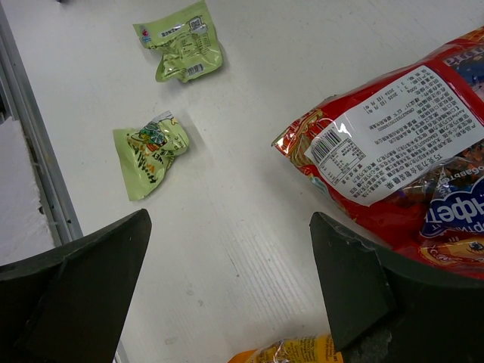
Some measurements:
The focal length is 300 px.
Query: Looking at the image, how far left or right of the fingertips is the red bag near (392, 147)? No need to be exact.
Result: 0.10 m right
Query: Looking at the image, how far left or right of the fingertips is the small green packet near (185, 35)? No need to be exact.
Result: 0.06 m left
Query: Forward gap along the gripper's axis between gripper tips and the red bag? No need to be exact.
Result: 0.05 m
